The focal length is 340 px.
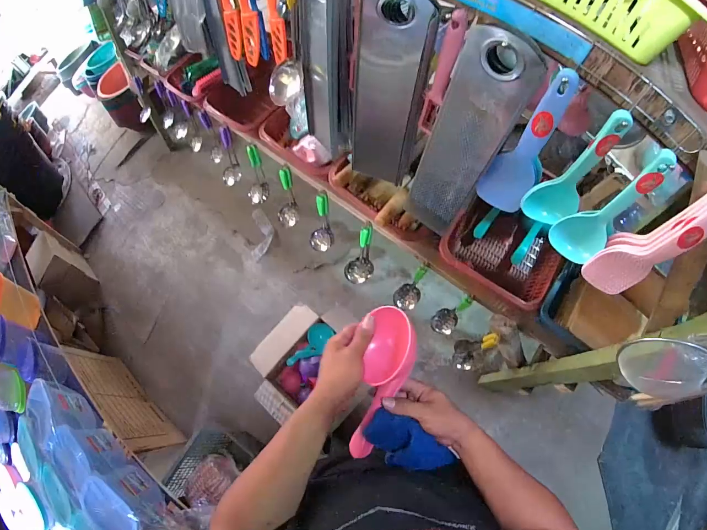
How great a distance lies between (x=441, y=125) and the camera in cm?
34.7

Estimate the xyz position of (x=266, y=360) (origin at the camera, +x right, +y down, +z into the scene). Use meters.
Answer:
(-0.319, 0.333, 1.150)

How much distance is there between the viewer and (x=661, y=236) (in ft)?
0.714

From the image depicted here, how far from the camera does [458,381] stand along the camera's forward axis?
1263 mm

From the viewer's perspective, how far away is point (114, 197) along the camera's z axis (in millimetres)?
1499

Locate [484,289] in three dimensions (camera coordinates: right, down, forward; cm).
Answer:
(27.4, 5.1, 67.7)

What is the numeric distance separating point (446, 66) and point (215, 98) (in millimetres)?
769

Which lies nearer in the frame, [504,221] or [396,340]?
[396,340]

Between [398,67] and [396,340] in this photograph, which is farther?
[396,340]

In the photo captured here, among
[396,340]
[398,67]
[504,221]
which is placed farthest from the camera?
[504,221]

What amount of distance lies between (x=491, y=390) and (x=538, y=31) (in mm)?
1306

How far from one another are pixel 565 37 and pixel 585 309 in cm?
55.1

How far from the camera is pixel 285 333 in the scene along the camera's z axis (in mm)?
1163

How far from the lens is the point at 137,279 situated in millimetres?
1382

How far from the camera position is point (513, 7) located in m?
0.205

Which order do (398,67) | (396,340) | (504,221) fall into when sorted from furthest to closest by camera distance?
(504,221)
(396,340)
(398,67)

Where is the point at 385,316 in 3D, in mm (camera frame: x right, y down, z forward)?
(39, 64, 415)

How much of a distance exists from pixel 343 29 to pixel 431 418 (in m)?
0.475

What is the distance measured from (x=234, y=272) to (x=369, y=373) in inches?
43.90

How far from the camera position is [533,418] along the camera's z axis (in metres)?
1.210

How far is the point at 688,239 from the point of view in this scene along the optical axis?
7.25 inches

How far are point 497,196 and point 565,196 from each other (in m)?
0.094
